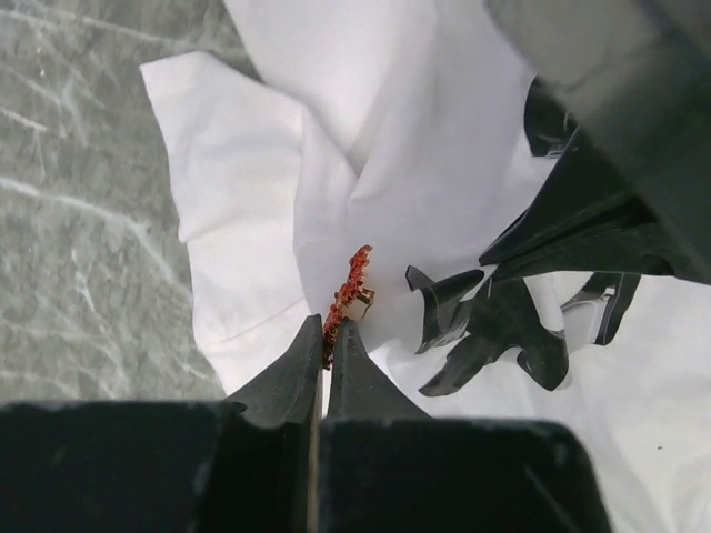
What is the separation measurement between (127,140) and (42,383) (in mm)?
173

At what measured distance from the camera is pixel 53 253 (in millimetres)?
276

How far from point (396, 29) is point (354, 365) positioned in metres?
0.223

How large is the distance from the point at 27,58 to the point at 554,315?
334 millimetres

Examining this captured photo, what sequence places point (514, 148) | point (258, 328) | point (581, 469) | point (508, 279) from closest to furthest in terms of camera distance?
point (581, 469) → point (508, 279) → point (514, 148) → point (258, 328)

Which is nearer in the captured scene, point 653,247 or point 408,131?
point 653,247

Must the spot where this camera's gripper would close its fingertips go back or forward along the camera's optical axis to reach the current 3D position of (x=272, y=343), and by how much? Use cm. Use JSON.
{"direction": "forward", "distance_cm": 12.9}

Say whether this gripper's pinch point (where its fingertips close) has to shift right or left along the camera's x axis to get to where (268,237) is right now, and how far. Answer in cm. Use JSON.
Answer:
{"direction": "left", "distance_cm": 4.7}

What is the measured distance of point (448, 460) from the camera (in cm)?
3.1

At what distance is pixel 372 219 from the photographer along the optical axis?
248 mm

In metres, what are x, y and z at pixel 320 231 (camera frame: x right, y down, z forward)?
(-0.020, -0.022, 0.258)

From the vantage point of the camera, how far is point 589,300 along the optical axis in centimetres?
26.5

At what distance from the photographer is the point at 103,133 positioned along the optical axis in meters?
0.264

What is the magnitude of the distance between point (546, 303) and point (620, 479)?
169 millimetres

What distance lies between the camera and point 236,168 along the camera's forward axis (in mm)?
264

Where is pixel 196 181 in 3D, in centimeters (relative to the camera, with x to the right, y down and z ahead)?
(-9.7, -5.4, 26.6)

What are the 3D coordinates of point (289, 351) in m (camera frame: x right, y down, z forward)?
(-0.016, 0.020, 0.105)

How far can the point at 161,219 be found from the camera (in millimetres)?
272

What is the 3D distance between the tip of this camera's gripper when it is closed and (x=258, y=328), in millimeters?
141

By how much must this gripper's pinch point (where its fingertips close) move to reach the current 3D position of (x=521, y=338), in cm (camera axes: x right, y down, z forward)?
(9.3, 1.8, 7.7)

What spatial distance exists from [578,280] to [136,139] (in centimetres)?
28.1

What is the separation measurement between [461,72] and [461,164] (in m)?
0.053

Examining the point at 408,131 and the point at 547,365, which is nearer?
the point at 547,365

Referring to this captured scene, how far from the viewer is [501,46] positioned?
249 millimetres

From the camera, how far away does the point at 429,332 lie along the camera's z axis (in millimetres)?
171

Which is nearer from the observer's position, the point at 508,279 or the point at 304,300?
the point at 508,279

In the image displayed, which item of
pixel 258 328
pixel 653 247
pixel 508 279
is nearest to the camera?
pixel 653 247
